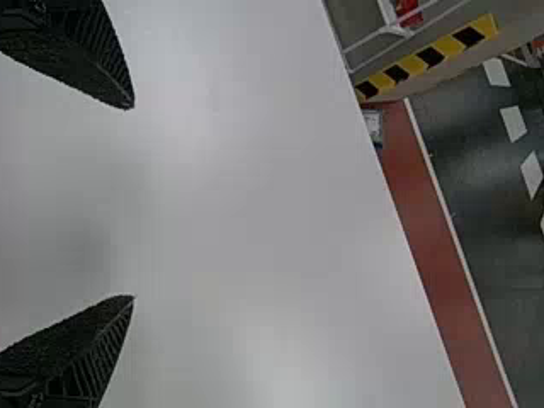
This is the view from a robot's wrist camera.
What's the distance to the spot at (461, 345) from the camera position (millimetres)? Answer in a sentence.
Relative to the camera, the spot at (461, 345) sits at a depth of 2454mm.
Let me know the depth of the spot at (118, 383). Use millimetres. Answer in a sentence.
In this image, the depth of the spot at (118, 383) is roughly 206mm.
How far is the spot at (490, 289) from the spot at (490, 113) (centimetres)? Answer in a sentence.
In the real scene, the spot at (490, 289) and the spot at (490, 113) are separated by 292.0cm, point to point.
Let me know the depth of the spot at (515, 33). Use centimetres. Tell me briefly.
The spot at (515, 33) lies at roughly 184.5cm from the camera.
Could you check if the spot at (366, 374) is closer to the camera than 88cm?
yep
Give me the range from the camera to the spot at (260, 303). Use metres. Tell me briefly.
The camera is separated from the spot at (260, 303) by 0.290m.
